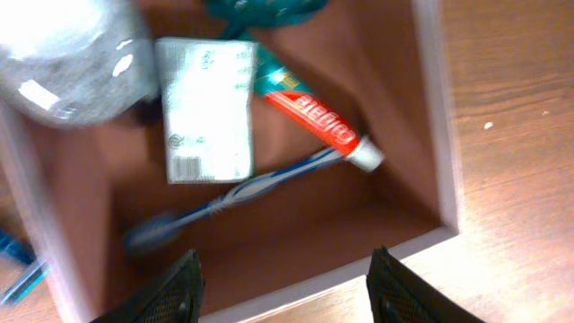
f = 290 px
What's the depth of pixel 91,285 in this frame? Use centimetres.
13.2 centimeters
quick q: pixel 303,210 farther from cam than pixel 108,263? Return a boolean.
true
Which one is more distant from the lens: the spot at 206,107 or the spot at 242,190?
the spot at 242,190
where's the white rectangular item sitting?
inside the open box
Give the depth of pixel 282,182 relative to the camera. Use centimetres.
22.6 centimeters
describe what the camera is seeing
A blurry close-up looking down into an open box holding a white rectangular item, a red, white and teal item, a thin bluish stick and a few other things, with dark gripper fingers at the bottom edge.
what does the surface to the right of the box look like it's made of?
It looks like brown wood.
